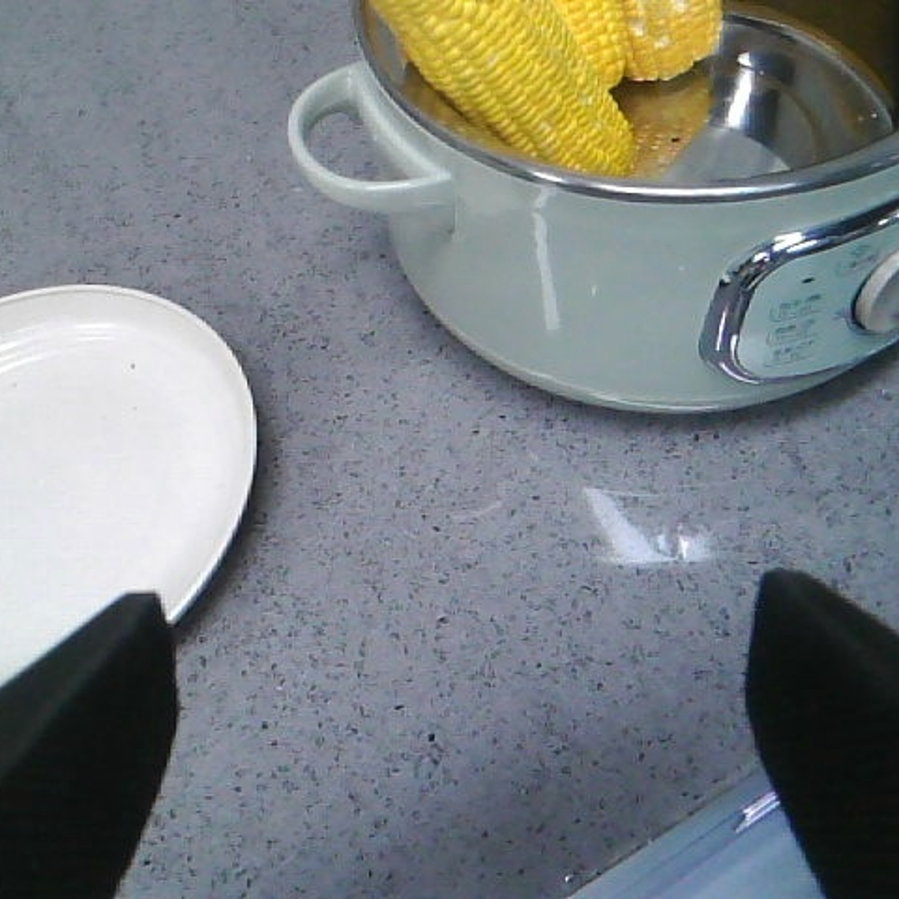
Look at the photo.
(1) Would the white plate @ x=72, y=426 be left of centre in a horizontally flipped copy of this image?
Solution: no
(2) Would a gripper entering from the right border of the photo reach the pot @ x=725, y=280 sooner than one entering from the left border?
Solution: yes
